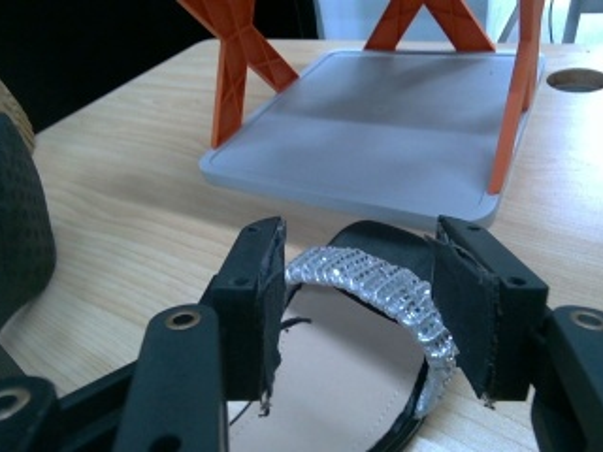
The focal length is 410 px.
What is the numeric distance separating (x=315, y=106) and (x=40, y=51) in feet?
2.77

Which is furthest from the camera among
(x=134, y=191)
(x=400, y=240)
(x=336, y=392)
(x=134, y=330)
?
(x=134, y=191)

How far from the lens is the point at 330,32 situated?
1.85 m

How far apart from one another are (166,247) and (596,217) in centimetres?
28.0

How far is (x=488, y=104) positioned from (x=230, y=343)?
329 mm

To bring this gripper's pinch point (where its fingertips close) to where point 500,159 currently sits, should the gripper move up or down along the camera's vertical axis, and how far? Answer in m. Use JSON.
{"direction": "up", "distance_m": 0.047}

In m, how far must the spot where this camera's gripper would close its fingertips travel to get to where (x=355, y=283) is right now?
0.07

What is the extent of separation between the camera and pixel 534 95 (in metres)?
0.34

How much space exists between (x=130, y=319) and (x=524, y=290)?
0.24m

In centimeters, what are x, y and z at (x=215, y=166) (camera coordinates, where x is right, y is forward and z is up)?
(-7.1, 34.6, 4.9)

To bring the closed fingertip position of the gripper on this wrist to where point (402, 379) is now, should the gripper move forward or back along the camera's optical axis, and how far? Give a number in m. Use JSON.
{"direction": "forward", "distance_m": 0.061}

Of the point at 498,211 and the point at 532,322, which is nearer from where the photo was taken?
the point at 532,322

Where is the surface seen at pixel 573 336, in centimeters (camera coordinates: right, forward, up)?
(4.2, 6.0, -1.7)

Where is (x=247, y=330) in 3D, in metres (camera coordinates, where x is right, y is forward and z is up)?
(-0.010, 0.075, -0.019)

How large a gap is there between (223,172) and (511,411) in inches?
10.16

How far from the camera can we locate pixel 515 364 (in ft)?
0.24

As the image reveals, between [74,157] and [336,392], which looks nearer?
[336,392]

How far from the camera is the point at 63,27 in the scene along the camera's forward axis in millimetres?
960

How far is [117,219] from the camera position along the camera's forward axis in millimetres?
340

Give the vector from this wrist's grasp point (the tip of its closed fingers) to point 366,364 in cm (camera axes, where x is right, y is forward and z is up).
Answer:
(1.4, 7.2, -5.6)

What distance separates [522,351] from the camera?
7.2 centimetres

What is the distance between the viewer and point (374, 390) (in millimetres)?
175

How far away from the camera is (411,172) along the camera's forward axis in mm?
287

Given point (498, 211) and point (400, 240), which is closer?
point (400, 240)

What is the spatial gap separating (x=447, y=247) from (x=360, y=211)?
18.3 cm

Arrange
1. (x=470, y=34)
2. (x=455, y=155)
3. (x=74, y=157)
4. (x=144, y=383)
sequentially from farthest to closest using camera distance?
(x=74, y=157)
(x=470, y=34)
(x=455, y=155)
(x=144, y=383)

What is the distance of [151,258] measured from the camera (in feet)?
0.96
